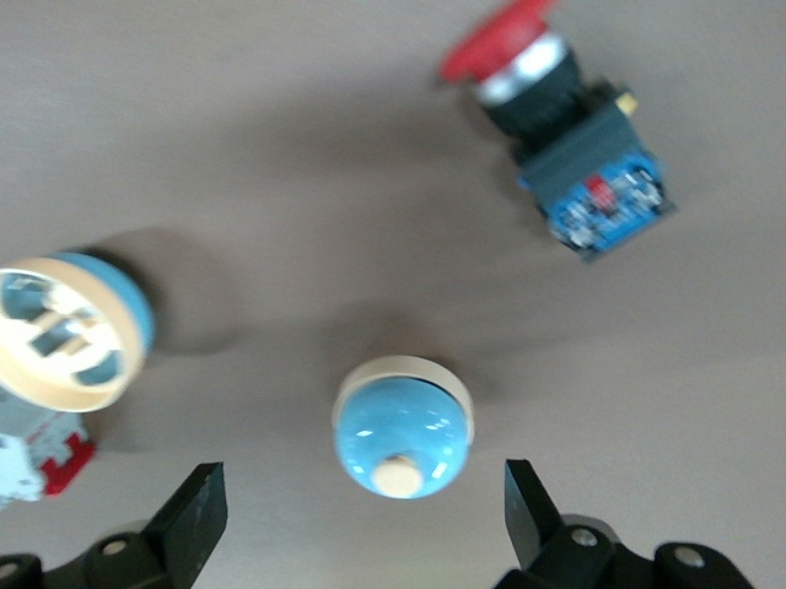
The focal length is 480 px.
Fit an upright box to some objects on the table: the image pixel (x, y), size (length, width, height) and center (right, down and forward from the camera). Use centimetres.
blue and beige round part: [404, 425]; [5.8, 4.3, 3.9]; [0.4, 5.6, 20.5] cm

